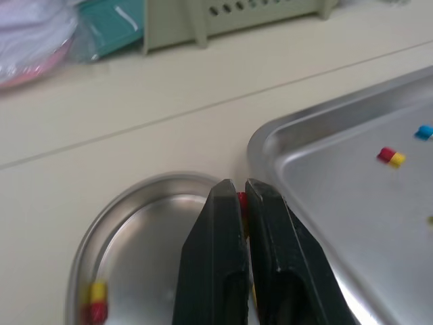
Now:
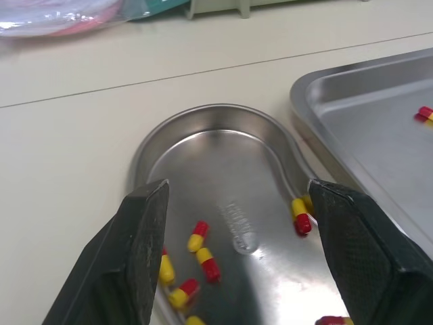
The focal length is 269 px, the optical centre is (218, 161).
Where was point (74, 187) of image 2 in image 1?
[8, 295]
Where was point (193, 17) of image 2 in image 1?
[148, 53]
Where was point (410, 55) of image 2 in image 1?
[368, 91]
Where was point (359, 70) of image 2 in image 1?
[318, 113]
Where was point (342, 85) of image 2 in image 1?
[301, 131]
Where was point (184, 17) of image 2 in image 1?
[139, 53]
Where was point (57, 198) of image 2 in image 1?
out of view
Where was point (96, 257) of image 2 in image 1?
on the gripper
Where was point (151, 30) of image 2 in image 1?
[103, 72]
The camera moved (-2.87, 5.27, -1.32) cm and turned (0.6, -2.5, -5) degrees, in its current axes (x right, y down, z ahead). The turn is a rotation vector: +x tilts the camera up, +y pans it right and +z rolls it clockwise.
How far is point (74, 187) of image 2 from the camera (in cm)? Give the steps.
Same point in image 1: (8, 295)
Lens distortion: small
Corrected for the turn = (8, 295) rotated by (-0.6, 2.5, 5) degrees = (15, 276)
Disparity in y = 276 - 187 = 89 px
Pixels from centre = 276 - 161 = 115 px
Depth = (focal length * move down - pixels from centre * move ahead) / disparity = (269 * 5.27 - 115 * (-1.32)) / 89 = (1417.63 - (-151.8)) / 89 = 1569.43 / 89 = 17.6 cm
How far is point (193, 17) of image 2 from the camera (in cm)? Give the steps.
Same point in image 1: (148, 53)
Lens distortion: small
Corrected for the turn = (148, 53) rotated by (-0.6, 2.5, 5) degrees = (170, 52)
Disparity in y = 52 - 17 = 35 px
Pixels from centre = 52 - 161 = -109 px
Depth = (focal length * move down - pixels from centre * move ahead) / disparity = (269 * 5.27 - (-109) * (-1.32)) / 35 = (1417.63 - 143.88) / 35 = 1273.75 / 35 = 36.4 cm
